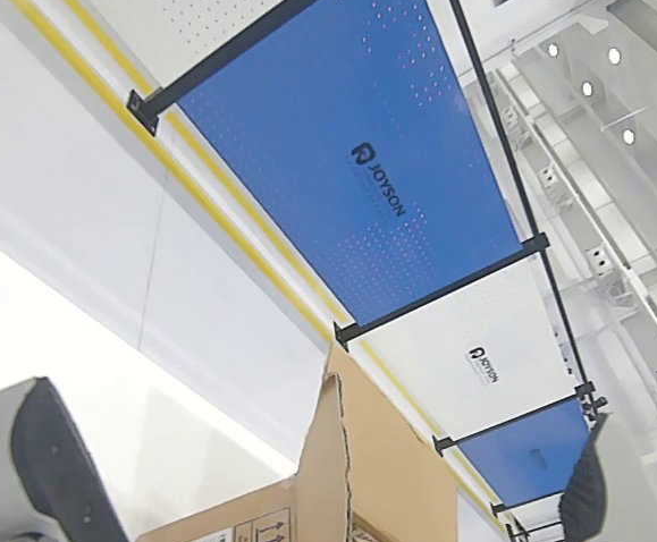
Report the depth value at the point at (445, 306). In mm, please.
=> approximately 2895 mm
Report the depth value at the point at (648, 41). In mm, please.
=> approximately 10149 mm
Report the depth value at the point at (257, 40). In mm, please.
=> approximately 2038 mm
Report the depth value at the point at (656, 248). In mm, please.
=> approximately 8858 mm
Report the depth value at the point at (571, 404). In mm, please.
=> approximately 3568 mm
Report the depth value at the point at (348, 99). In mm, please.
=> approximately 2193 mm
